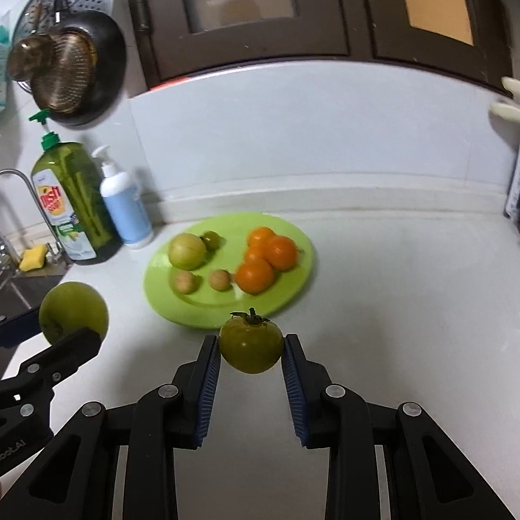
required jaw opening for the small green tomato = 3 cm
